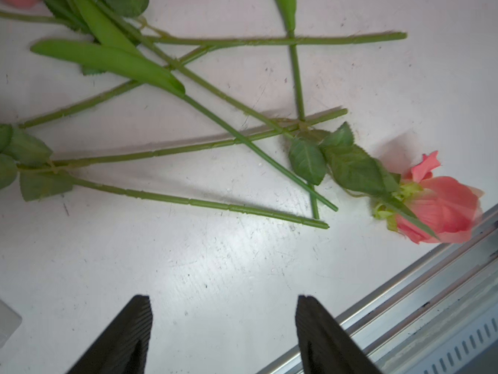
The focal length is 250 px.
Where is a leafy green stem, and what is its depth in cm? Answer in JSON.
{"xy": [392, 35], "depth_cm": 23.7}
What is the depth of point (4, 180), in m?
0.163
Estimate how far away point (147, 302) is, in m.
0.095
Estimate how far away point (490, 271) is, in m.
0.279
